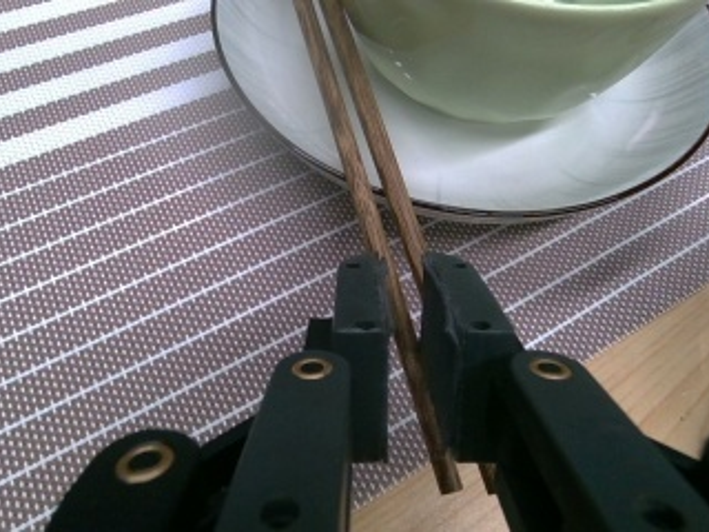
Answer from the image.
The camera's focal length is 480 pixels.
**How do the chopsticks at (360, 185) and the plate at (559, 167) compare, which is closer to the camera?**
chopsticks

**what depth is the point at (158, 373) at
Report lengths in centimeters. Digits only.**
13.7

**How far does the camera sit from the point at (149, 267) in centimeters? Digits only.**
15.2

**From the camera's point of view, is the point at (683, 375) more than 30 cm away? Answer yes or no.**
No

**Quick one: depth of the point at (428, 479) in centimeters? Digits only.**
13.0

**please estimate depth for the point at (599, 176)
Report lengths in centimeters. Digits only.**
15.9

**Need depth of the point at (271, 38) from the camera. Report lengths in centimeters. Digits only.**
18.1

